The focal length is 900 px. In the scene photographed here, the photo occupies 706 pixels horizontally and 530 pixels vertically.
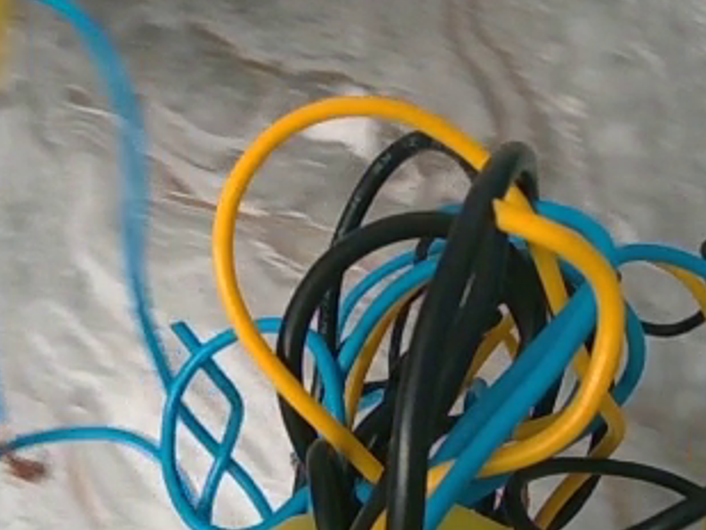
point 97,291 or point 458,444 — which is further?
point 97,291

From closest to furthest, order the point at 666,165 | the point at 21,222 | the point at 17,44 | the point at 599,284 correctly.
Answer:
the point at 599,284 < the point at 666,165 < the point at 21,222 < the point at 17,44

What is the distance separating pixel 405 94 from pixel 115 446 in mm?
113

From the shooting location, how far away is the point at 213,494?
20.4cm

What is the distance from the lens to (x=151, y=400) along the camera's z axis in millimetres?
224

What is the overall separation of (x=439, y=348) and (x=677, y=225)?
0.13 metres

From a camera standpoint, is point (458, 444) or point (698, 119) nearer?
point (458, 444)

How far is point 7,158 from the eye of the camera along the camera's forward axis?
275mm

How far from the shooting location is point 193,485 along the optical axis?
211 mm

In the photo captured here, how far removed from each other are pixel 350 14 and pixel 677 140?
3.70 inches

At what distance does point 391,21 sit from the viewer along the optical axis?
23.0 cm

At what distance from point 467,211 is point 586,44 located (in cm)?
14.2

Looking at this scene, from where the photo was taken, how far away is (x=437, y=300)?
2.88 inches

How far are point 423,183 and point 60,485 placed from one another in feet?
0.39

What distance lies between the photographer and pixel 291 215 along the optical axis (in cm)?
22.4

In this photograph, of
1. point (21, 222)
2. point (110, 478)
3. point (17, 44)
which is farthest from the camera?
point (17, 44)

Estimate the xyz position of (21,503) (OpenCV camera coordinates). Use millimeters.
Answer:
(-84, 61, 230)

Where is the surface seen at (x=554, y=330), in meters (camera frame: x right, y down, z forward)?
(0.018, 0.006, 0.079)

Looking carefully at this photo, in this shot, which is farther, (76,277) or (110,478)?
(76,277)

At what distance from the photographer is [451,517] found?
89mm

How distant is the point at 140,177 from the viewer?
249 mm

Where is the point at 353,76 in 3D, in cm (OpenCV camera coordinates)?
(0.0, -4.9, 23.0)

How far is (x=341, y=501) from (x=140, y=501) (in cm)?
14.8
